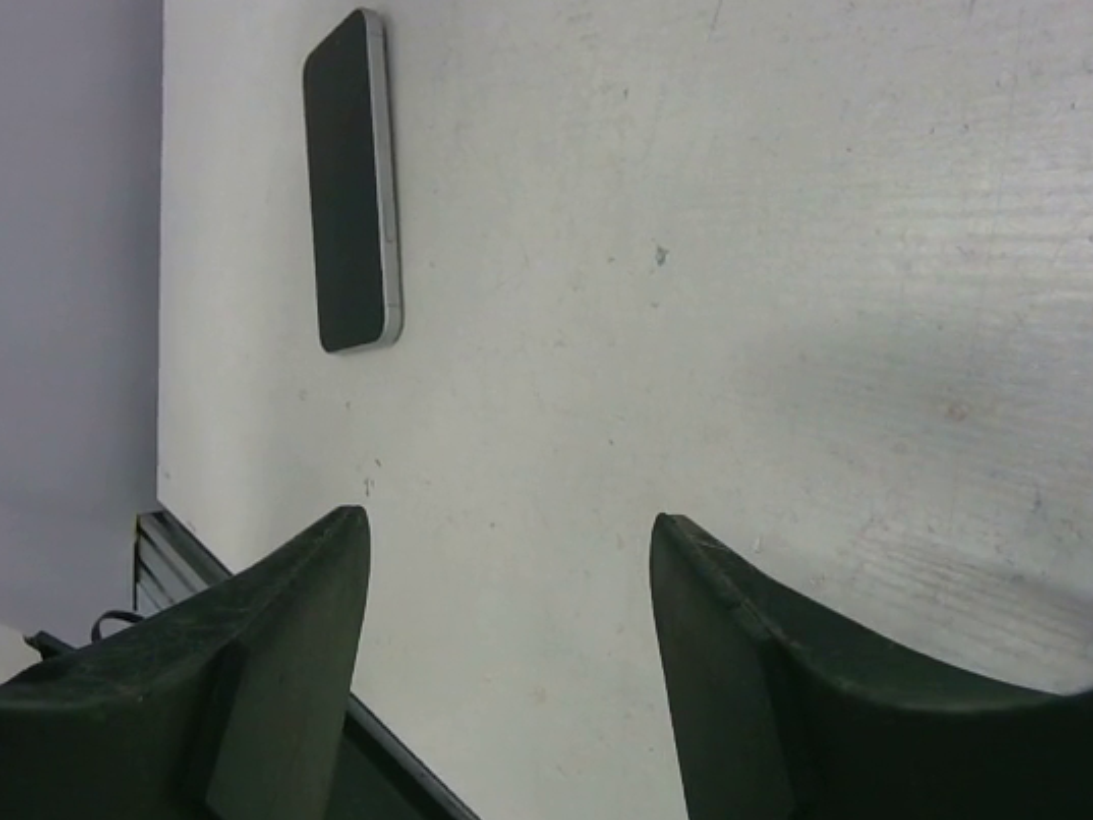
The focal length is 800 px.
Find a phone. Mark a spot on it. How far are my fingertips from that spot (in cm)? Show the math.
Where the fingertips would meet: at (509, 531), depth ≈ 14.9 cm
Phone: at (347, 78), depth ≈ 35.5 cm
Forward = object depth - fingertip depth = 35.5 - 14.9 = 20.6 cm
Right of the fingertips ≈ -7.6 cm
Down from the fingertips ≈ -17.6 cm
Straight-line distance = √(forward² + right² + down²) = √(20.6² + (-7.6)² + (-17.6)²) = 28.1 cm
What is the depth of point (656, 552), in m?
0.14
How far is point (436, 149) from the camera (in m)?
0.32
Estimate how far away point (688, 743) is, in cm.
11.6
